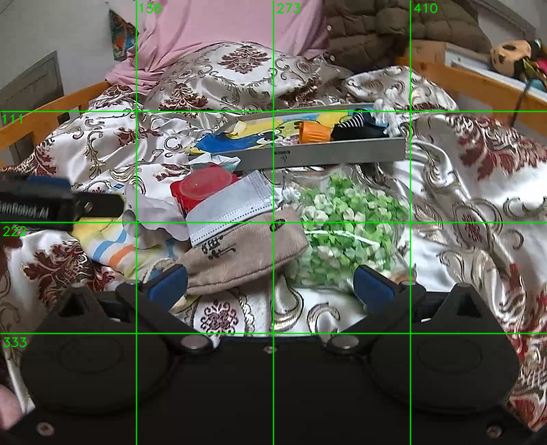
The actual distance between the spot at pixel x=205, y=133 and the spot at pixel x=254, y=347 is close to 64.9cm.
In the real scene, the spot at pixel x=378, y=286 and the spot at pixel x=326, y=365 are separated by 6.1cm, point to point.
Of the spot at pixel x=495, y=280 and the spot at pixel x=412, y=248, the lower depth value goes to the spot at pixel x=495, y=280.
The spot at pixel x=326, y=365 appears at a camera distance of 5.3cm.
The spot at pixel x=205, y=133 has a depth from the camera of 61.9cm.
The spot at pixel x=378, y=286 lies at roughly 10.4cm from the camera.
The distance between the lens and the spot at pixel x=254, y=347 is 6.0cm.
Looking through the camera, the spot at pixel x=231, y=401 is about 4.2cm away.
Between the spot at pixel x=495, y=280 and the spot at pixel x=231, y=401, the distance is 29.1cm.
